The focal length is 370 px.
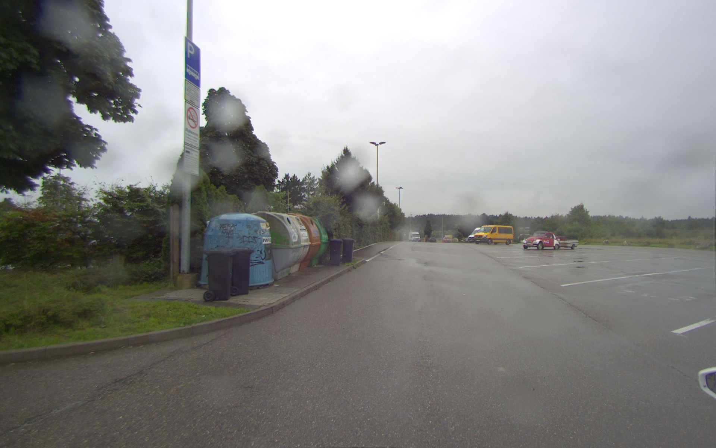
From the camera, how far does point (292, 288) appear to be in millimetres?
7933

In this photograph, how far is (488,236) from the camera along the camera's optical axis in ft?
145

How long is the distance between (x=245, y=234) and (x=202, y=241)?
98 cm

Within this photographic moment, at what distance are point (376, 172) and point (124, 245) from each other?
32399mm

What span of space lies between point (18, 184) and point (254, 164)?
9.39 metres

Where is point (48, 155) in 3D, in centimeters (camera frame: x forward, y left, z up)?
(630, 536, 117)

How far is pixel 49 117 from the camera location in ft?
20.4

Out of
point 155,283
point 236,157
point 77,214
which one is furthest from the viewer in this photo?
point 236,157

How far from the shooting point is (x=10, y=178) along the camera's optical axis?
250 inches

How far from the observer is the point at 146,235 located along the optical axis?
11.3 m

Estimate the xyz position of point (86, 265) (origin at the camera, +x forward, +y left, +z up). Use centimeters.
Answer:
(911, 681, -93)

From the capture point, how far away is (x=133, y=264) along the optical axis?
9.14 m

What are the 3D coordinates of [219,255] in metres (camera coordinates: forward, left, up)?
(6.69, 2.58, -0.51)

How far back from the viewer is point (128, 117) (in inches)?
270

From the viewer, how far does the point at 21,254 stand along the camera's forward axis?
9387mm

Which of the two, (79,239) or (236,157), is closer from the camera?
(79,239)

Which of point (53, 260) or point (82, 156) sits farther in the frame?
point (53, 260)

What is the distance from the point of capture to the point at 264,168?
15914mm

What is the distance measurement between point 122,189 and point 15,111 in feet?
17.4

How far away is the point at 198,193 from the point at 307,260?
4746mm

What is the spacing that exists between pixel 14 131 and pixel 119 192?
5061 millimetres

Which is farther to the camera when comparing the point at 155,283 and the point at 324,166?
the point at 324,166

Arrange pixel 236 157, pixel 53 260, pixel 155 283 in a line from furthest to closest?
1. pixel 236 157
2. pixel 53 260
3. pixel 155 283
